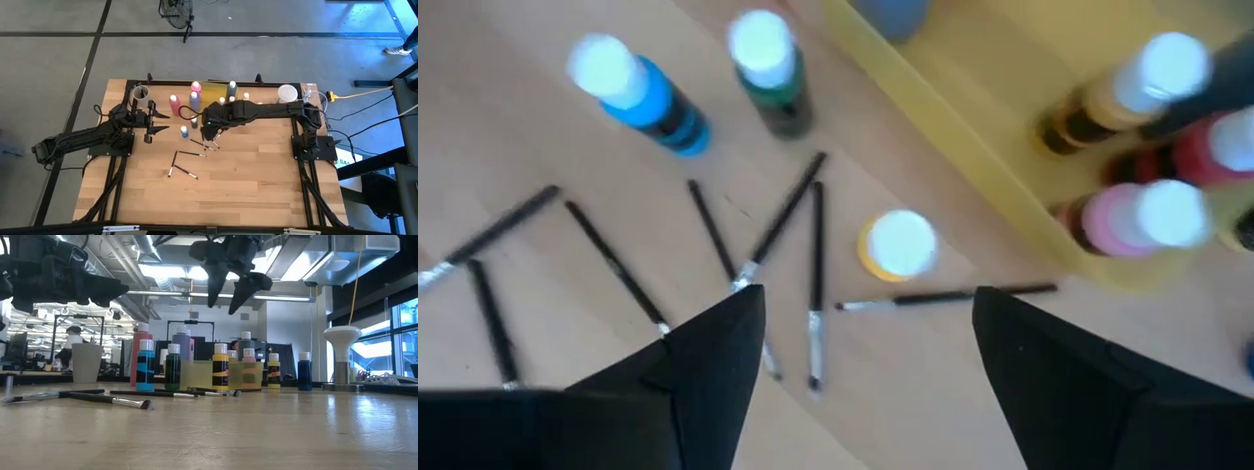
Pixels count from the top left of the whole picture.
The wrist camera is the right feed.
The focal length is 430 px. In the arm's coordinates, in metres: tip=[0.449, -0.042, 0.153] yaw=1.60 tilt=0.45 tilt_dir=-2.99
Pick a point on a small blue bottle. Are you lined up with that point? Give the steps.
Small blue bottle: at (632, 80)
Going straight down, the gripper lands at: (866, 283)
Error right in the picture ≈ -0.105 m
Error up in the picture ≈ 0.093 m
Picture right, in the arm's axes = (cos(yaw), sin(yaw)) = (cos(1.60), sin(1.60)) = (-0.029, 1.000)
Picture up, in the arm's axes = (-sin(yaw), cos(yaw)) = (-1.000, -0.029)
Move = error right * picture right + error up * picture up = -0.105 * (-0.029, 1.000) + 0.093 * (-1.000, -0.029) = (-0.090, -0.108) m
New position = tip + move = (0.449, -0.042) + (-0.090, -0.108) = (0.359, -0.150) m
Distance to move = sqrt((-0.090)^2 + (-0.108)^2) = 0.141 m
Lined up (within 0.02 m)? 0.141 >= 0.02, so no
